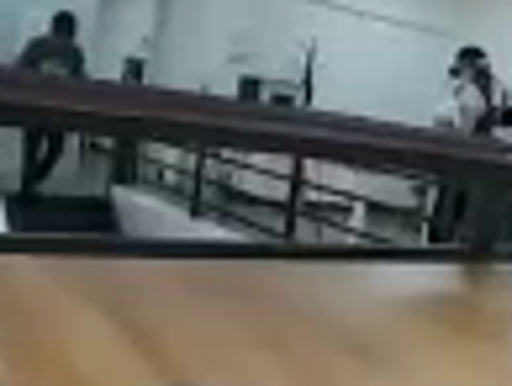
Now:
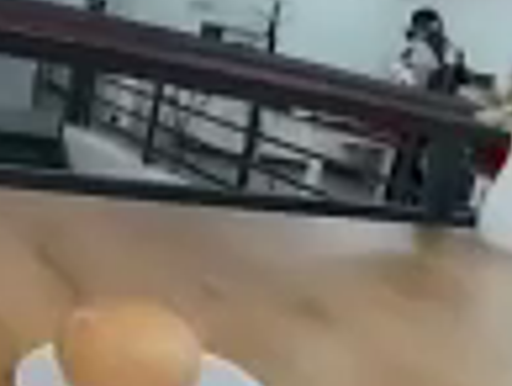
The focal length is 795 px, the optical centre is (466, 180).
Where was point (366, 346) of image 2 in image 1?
[424, 382]
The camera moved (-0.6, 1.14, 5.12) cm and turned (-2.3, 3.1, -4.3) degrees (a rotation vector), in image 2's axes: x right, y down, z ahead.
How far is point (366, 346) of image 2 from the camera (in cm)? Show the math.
In image 1: (424, 382)
Lens distortion: small
Without the rotation = (424, 382) rotated by (2.3, -3.1, 4.3) degrees = (368, 344)
Shift in x = 368 - 366 = 2 px, too small to triangulate
Depth ≈ 68.7 cm
